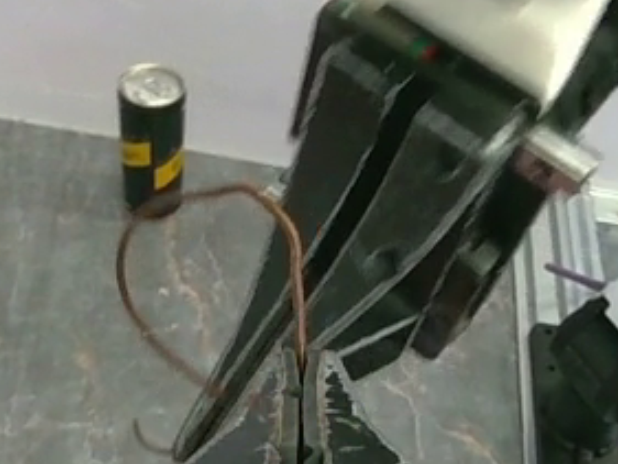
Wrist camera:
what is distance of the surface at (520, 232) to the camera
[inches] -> 9.5
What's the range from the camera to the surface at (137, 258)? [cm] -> 78.8
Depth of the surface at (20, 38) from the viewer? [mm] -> 869
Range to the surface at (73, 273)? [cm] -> 76.6
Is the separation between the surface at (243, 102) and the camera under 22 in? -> no
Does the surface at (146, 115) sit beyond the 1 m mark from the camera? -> no
